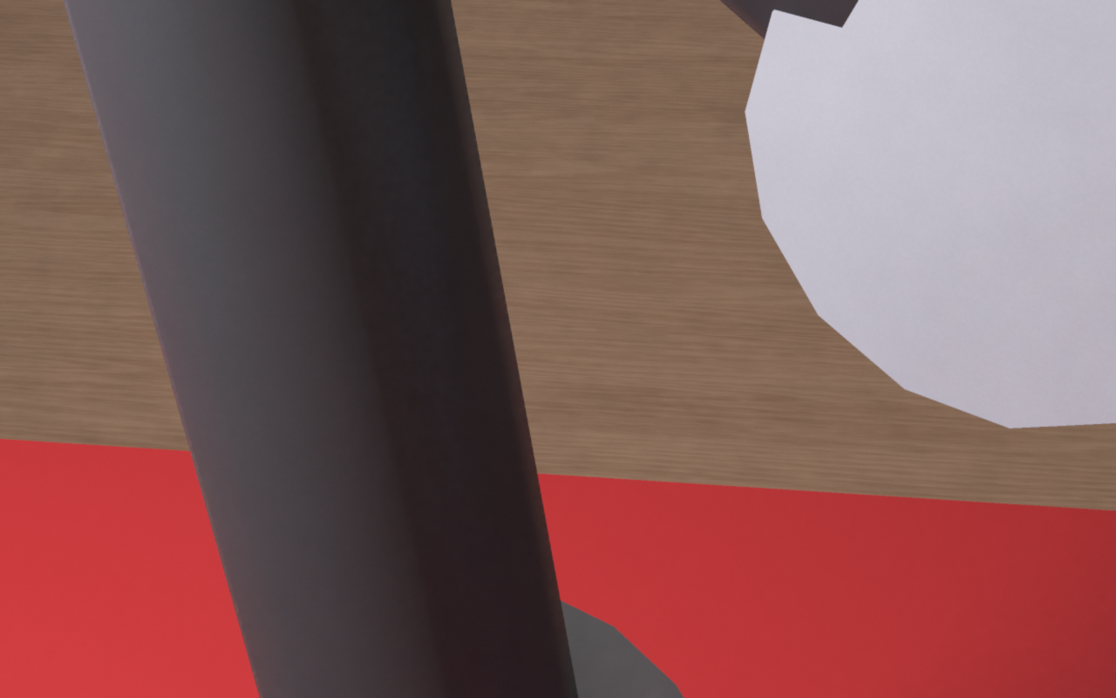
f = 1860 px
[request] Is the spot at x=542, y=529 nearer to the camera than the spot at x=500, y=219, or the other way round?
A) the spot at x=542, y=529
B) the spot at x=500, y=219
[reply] A
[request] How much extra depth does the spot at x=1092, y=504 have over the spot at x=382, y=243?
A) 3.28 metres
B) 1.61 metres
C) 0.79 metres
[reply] B
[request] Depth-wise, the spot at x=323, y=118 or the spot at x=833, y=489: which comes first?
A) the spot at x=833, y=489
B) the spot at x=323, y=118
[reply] B
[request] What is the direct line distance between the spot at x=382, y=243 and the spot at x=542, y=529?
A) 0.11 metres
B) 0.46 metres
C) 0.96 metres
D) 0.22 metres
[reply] A
